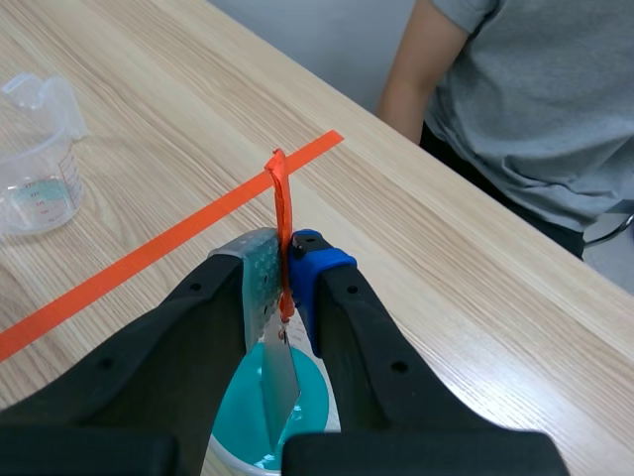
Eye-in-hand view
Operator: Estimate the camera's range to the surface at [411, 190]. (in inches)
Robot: 16.4
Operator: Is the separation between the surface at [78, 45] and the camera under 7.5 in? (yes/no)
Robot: No
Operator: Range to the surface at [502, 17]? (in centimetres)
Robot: 53.1
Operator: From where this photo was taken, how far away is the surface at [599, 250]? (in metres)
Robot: 1.262
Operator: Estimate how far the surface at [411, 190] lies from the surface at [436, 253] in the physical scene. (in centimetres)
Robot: 7.9
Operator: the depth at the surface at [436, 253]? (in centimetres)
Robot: 37.5
